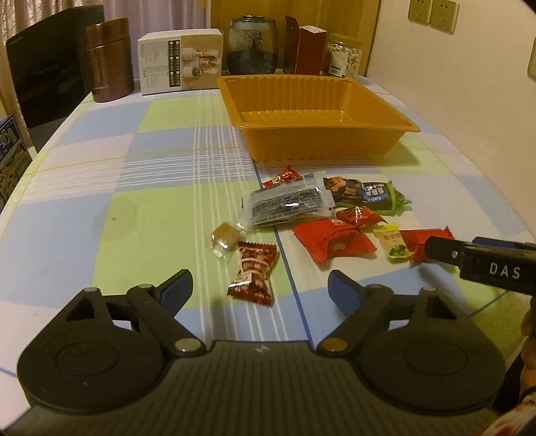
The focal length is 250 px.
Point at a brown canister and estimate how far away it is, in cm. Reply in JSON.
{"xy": [107, 40], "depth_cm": 36.2}
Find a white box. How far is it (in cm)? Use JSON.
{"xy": [174, 59], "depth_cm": 43.5}
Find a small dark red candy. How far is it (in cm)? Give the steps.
Pixel: (360, 217)
Endpoints: (358, 206), (363, 227)
Span in the image = sqrt((363 - 358)^2 + (227 - 206)^2) = 22 px
Physical span ≈ 2.1 cm
Depth = focal length * physical span / span in the image = 250 * 2.1 / 22 = 23.9 cm
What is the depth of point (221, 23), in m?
0.516
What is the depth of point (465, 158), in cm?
39.9
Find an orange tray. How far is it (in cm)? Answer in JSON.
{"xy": [315, 129], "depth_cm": 27.5}
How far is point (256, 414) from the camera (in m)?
0.038
